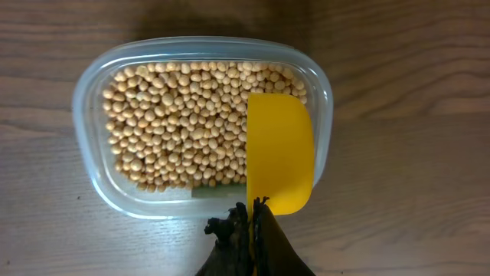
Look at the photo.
Does a 10 millimetres opening suffice to grasp the bright yellow scoop across its width? Write 1 for yes and 0 for no.
0
Estimate depth: the bright yellow scoop. Reply in plain English.
From the lens, the bright yellow scoop is about 117 millimetres away.
Give me the longest visible dimension of the bright yellow scoop. Reply in plain English.
The longest side of the bright yellow scoop is approximately 59 millimetres.
